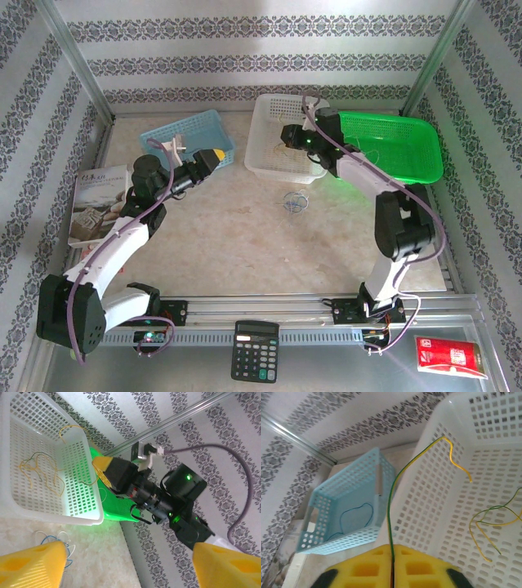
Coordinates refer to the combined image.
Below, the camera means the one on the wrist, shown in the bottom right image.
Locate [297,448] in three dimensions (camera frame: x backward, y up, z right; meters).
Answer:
(-0.680, 0.186, -0.401)

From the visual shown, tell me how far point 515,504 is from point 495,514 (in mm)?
29

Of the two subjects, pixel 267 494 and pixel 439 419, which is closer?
pixel 439 419

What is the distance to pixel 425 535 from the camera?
26.2 centimetres

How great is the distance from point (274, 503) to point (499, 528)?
73.2 centimetres

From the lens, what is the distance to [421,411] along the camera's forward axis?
37.1 cm

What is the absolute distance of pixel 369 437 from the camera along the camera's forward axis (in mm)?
525

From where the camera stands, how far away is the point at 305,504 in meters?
0.707

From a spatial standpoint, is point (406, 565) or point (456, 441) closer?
point (406, 565)

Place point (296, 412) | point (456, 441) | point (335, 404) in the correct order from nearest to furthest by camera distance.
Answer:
point (456, 441)
point (335, 404)
point (296, 412)

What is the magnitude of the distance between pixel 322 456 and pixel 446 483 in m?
0.634

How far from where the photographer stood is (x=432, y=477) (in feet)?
0.866

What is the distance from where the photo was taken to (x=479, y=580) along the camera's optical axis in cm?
21.5

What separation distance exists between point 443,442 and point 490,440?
9.1cm

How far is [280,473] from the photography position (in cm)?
63.7

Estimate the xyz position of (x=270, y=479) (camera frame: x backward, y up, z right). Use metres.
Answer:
(-0.614, 0.045, -0.468)

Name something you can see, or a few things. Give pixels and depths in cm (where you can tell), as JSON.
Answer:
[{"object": "yellow wire", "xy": [388, 511]}, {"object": "white basket", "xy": [432, 494], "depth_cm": 26.5}]

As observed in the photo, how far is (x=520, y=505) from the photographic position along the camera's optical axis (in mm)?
222
